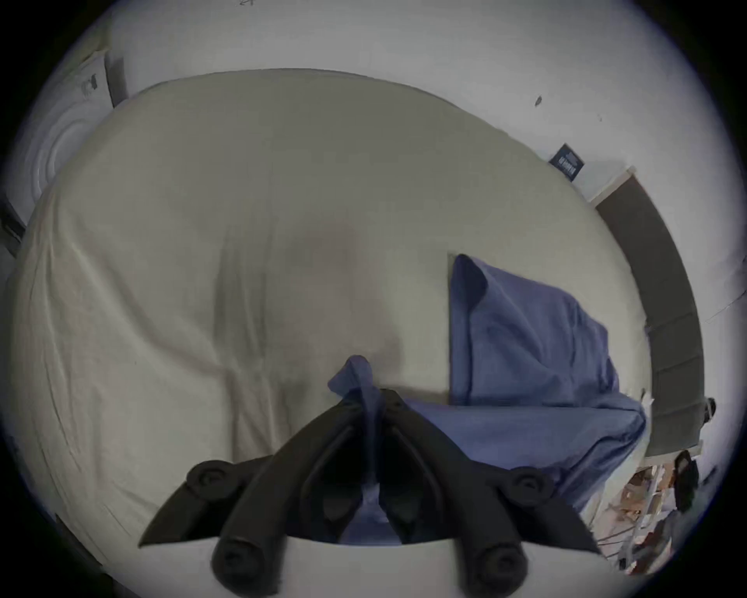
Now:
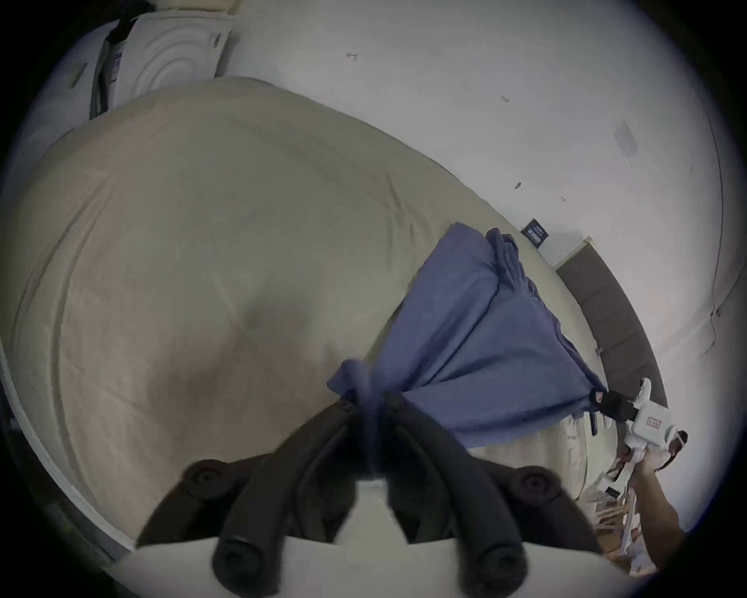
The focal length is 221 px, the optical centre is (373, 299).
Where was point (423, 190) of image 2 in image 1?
[351, 167]
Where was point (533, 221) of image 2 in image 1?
[565, 146]
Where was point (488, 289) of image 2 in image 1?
hidden
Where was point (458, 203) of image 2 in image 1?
[444, 156]
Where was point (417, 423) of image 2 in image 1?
on the gripper
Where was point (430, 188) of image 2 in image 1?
[378, 148]
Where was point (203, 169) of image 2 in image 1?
out of view
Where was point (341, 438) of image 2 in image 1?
on the gripper
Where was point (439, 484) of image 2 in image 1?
on the gripper
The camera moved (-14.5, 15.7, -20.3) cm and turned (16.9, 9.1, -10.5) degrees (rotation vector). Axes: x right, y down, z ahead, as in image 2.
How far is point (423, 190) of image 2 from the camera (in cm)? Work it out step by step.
Match in image 1: (351, 167)
Lens distortion: too large to triangulate
Depth ≈ 43.6 cm
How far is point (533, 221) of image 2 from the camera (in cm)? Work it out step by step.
Match in image 1: (565, 146)
Lens distortion: too large to triangulate
Depth ≈ 99.4 cm
